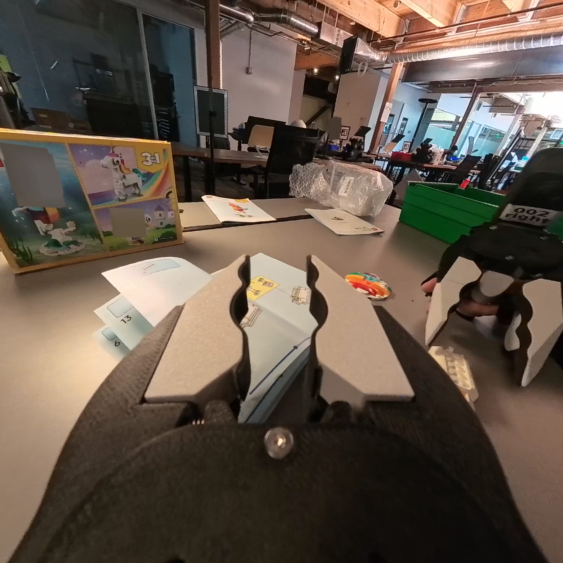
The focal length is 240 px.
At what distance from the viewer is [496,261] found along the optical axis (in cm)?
23.5

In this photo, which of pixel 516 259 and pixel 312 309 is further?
pixel 516 259

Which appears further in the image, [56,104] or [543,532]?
[56,104]

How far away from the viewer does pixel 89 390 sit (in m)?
0.17

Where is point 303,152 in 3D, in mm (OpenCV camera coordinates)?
(197, -1151, 2100)

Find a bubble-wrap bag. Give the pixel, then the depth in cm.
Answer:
[341,186], 64.7 cm

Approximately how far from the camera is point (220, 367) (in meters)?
0.07

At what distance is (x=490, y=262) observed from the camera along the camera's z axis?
0.24 m

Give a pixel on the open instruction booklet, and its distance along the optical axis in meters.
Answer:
[274,329], 0.191 meters

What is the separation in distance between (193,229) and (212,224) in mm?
45

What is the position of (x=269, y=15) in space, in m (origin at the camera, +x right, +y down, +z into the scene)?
(-0.220, -4.927, 4.383)

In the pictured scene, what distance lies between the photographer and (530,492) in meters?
0.15

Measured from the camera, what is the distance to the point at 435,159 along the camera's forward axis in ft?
13.30

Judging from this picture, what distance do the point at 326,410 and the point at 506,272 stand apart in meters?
0.23

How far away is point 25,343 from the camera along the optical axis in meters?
0.20

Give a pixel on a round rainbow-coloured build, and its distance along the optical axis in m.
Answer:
(368, 284), 0.329 m

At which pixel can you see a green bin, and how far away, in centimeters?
(451,210), 52.6 centimeters

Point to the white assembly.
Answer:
(454, 371)

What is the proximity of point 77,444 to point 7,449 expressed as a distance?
6.08 inches

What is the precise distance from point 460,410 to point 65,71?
20.560 feet

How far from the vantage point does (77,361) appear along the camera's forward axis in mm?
189

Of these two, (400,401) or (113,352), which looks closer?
(400,401)
